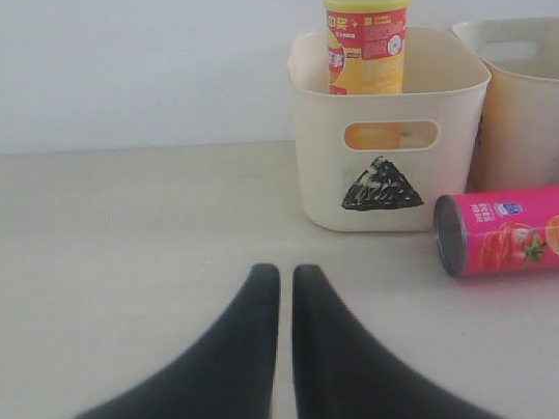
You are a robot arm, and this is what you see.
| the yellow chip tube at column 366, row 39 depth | 40 centimetres |
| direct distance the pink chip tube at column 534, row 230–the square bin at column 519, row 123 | 11 centimetres |
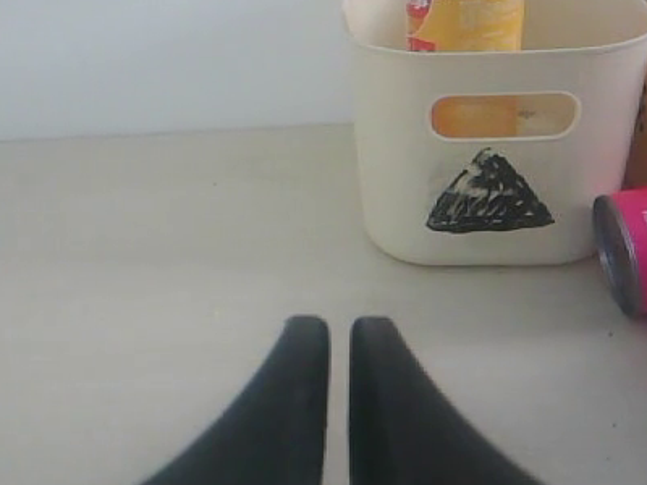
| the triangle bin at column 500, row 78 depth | 41 centimetres |
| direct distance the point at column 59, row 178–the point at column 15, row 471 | 30 centimetres |
